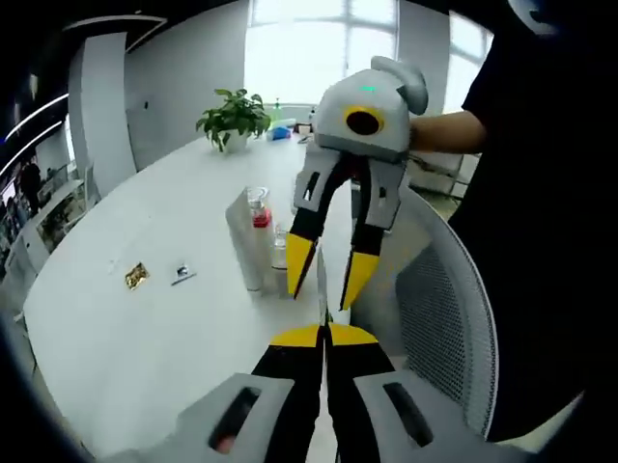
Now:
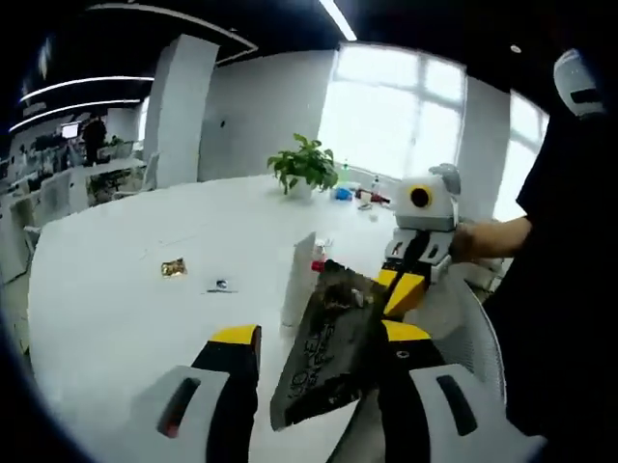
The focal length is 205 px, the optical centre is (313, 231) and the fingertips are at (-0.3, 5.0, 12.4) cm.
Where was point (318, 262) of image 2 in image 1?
[260, 218]
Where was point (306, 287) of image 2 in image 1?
[256, 248]
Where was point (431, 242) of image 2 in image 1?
[374, 181]
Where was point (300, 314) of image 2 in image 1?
[262, 276]
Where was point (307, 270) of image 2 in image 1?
[251, 229]
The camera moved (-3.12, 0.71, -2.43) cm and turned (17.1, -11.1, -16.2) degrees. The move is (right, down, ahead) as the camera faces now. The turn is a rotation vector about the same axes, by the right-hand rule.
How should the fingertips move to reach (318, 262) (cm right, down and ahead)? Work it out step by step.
Same point in image 1: (260, 218)
Lens distortion: small
Corrected for the turn = (260, 218) rotated by (-17.1, 11.1, 16.2) degrees = (297, 270)
Parallax in x = 297 − 318 = -21 px
Pixels from centre = 297 − 313 = -16 px
Depth = (focal length × move right − pixels from centre × move ahead) ÷ parallax = (205 × (-3.12) − (-16) × (-2.43)) ÷ (-21) = (-639.6 − 38.88) ÷ (-21) = -678.48 ÷ (-21) = 32.3 cm
Right of the camera = (x − centre x) × depth ÷ focal length = (318 − 313) × 32.3 ÷ 205 = 0.8 cm
Down from the camera = (y − centre y) × depth ÷ focal length = (262 − 231) × 32.3 ÷ 205 = 4.9 cm
From the fingertips = (right, down, depth) − fingertips = (0.8, 4.9, 32.3) − (-0.3, 5.0, 12.4) = (1.1, -0.1, 19.9) cm
Between the fingers? no
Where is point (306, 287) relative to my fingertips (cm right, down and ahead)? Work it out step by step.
Same point in image 1: (256, 248)
Lens distortion: small
Corrected for the turn = (256, 248) rotated by (-17.1, 11.1, 16.2) degrees = (283, 299)
Parallax in x = 283 − 306 = -23 px
Pixels from centre = 283 − 313 = -30 px
Depth = (focal length × move right − pixels from centre × move ahead) ÷ parallax = (205 × (-3.12) − (-30) × (-2.43)) ÷ (-23) = (-639.6 − 72.9) ÷ (-23) = -712.5 ÷ (-23) = 31.0 cm
Right of the camera ≈ -1.1 cm
Down from the camera ≈ 8.7 cm
From the fingertips = (right, down, depth) − fingertips = (-1.1, 8.7, 31.0) − (-0.3, 5.0, 12.4) = (-0.8, 3.7, 18.6) cm
Between the fingers? no
